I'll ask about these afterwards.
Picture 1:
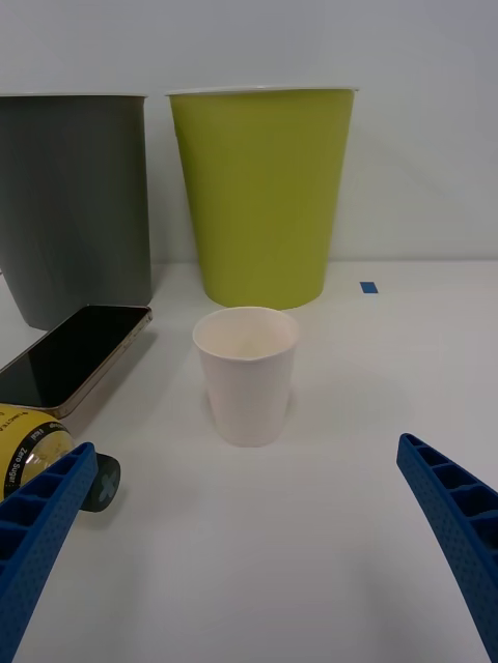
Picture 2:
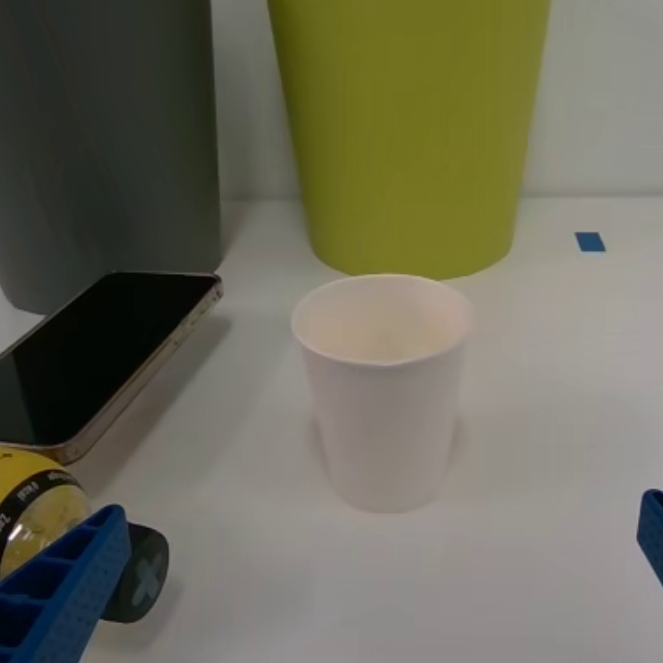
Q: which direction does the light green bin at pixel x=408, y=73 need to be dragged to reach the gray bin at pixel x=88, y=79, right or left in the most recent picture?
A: Left.
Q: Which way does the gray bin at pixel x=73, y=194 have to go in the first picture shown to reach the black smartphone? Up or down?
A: Down.
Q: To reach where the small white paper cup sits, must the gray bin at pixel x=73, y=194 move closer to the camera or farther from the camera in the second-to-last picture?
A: Closer.
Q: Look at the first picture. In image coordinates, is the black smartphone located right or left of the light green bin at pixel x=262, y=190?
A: Left.
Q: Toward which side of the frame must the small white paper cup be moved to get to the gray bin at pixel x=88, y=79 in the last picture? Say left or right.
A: Left.
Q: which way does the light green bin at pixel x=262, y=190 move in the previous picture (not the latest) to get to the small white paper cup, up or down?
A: Down.
